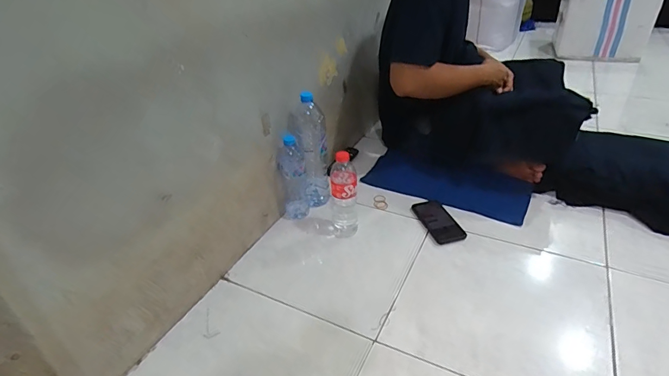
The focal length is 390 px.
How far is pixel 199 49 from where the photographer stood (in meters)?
0.623

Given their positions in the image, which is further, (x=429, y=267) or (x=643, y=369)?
(x=429, y=267)

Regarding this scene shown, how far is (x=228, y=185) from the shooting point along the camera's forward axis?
828 millimetres

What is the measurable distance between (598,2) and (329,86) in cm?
153.2

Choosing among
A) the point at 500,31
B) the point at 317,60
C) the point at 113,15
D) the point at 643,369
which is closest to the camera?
the point at 113,15

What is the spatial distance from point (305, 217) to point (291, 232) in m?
0.076

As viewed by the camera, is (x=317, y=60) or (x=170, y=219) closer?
(x=170, y=219)

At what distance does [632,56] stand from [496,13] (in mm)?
668

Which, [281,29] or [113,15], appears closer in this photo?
[113,15]

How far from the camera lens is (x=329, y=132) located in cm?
120.2

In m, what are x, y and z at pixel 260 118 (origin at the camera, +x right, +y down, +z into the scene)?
(-0.163, -0.153, 0.874)

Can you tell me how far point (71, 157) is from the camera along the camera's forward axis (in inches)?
18.41

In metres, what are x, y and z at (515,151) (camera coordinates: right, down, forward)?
(0.509, -0.102, 1.110)

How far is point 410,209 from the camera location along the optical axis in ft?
3.550

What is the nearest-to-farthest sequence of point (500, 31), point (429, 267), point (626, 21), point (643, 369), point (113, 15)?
point (113, 15) → point (643, 369) → point (429, 267) → point (626, 21) → point (500, 31)

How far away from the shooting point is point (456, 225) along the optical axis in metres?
1.009

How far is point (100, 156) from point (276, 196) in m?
0.533

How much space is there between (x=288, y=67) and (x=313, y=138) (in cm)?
18.5

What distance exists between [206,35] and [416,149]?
74.3 cm

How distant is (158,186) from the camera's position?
64.8 cm

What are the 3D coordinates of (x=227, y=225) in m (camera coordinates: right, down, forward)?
(-0.234, 0.081, 0.860)

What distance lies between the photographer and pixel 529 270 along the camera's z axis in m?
0.876

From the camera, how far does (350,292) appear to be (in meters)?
0.870
